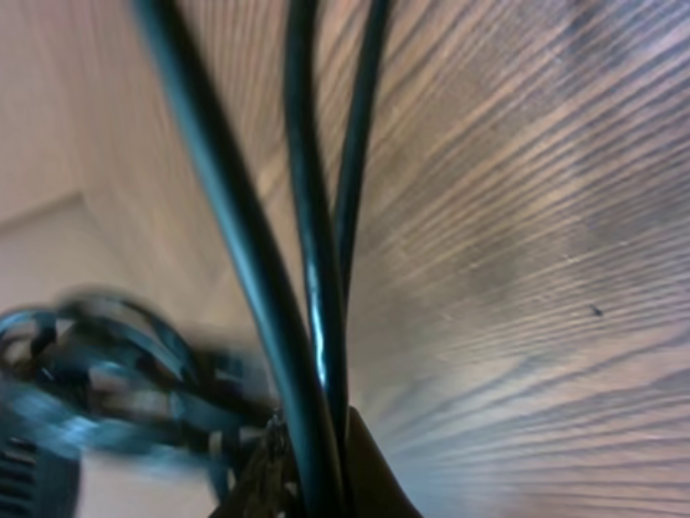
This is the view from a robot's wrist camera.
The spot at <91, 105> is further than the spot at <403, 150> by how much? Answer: 32.5 centimetres
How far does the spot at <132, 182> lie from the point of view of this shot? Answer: 55.6 centimetres
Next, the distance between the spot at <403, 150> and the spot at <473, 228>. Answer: 4.3 centimetres
